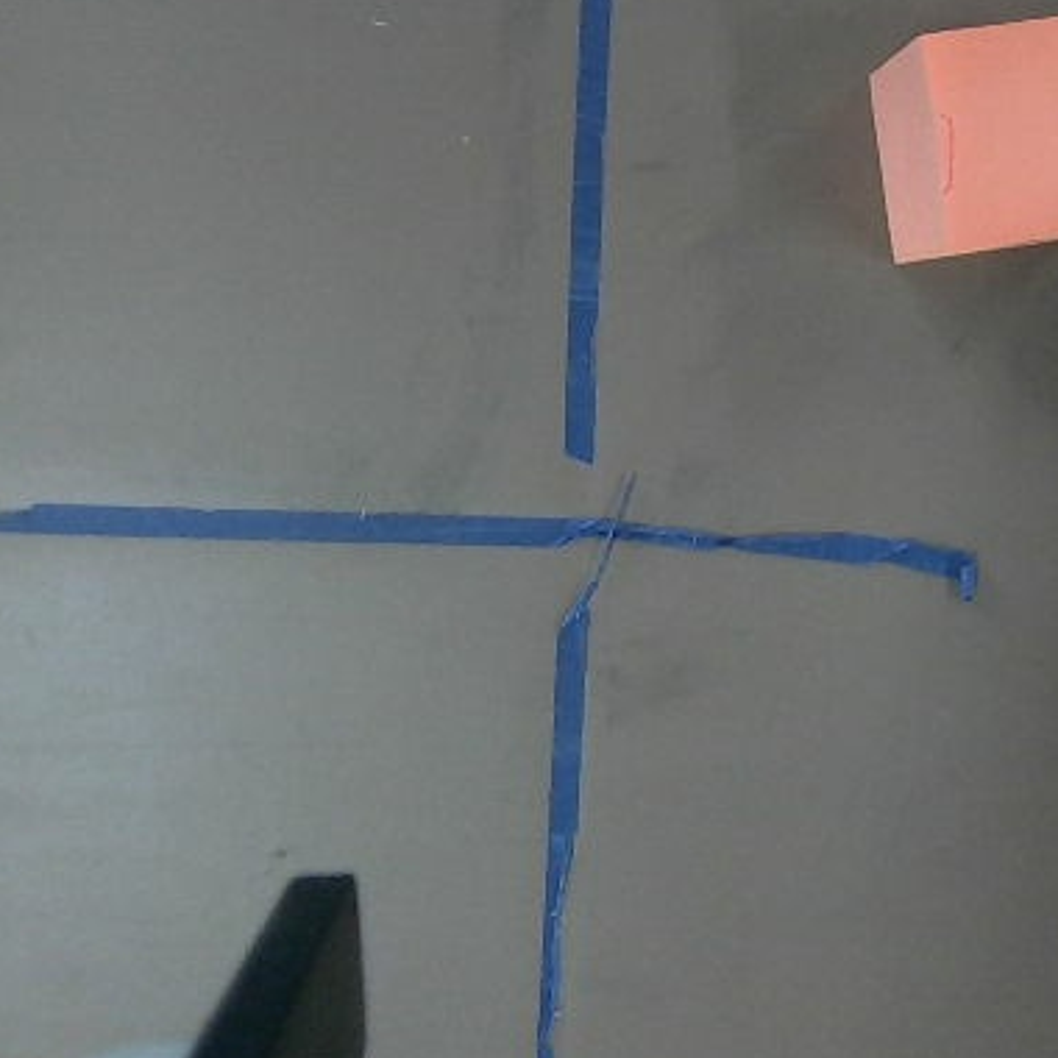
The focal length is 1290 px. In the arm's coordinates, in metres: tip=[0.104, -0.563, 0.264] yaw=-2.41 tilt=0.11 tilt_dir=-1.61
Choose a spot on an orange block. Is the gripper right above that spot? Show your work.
Orange block: pixel (1006, 121)
Where the gripper would land: (630, 585)
Offset right in the image: about 0.106 m
Offset up in the image: about 0.139 m
Image right, in the arm's axes = (cos(yaw), sin(yaw)) = (cos(-2.41), sin(-2.41)) = (-0.744, -0.668)
Image up, in the arm's axes = (-sin(yaw), cos(yaw)) = (0.668, -0.744)
Move = offset right * image right + offset up * image up = 0.106 * (-0.744, -0.668) + 0.139 * (0.668, -0.744) = (0.014, -0.174) m
Goal = tip + move = (0.104, -0.563) + (0.014, -0.174) = (0.118, -0.737) m
Distance to move = sqrt(0.014^2 + (-0.174)^2) = 0.175 m
Lined up (within 0.02 m)? 0.175 >= 0.02, so no
